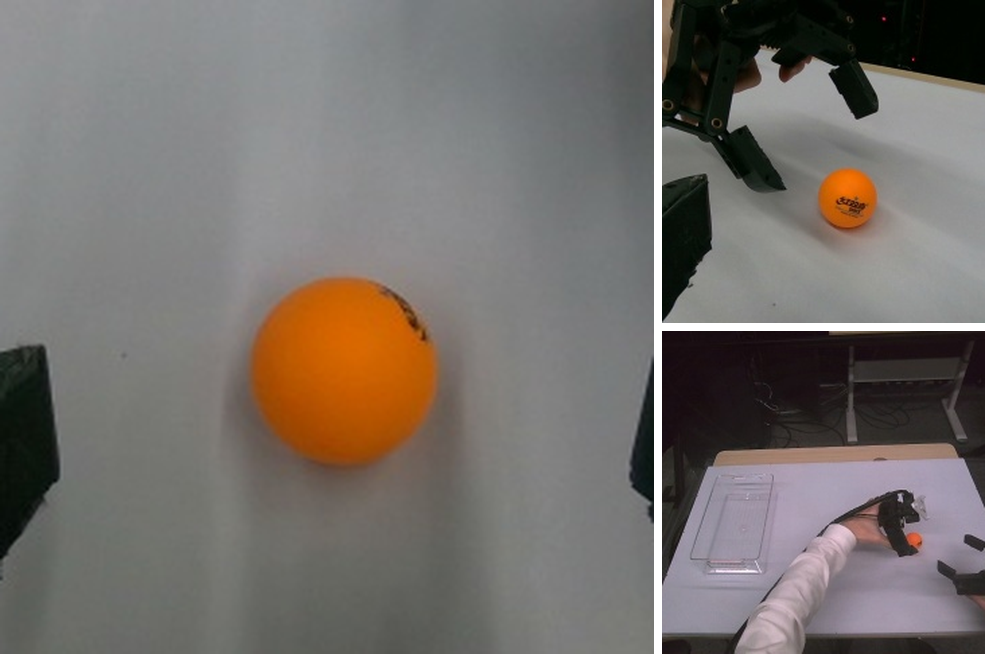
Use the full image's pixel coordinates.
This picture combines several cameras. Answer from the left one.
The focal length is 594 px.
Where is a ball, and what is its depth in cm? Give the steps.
Location: (341, 371)
Edge pixels: (252, 371), (437, 371)
Span in pixels = 437 - 252 = 185 px
Actual span ≈ 3.9 cm
Depth = focal length × actual span / span in pixels = 594 × 3.9 / 185 = 12.5 cm
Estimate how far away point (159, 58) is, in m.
0.188
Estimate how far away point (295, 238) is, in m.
0.167
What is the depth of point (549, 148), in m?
0.166
